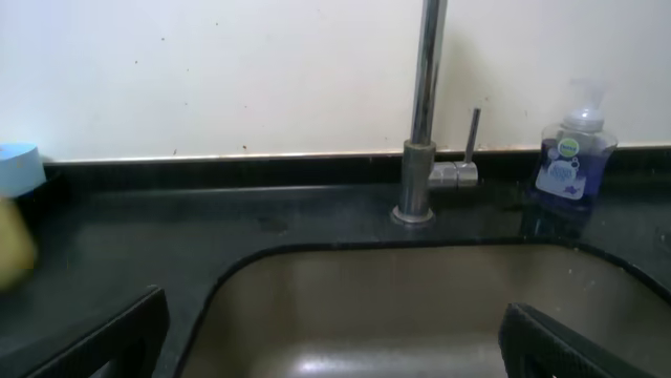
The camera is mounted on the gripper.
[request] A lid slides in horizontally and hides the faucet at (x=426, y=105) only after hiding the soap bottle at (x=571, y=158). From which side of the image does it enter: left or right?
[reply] right
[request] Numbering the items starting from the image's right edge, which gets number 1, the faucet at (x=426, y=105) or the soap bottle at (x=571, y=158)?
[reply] the soap bottle
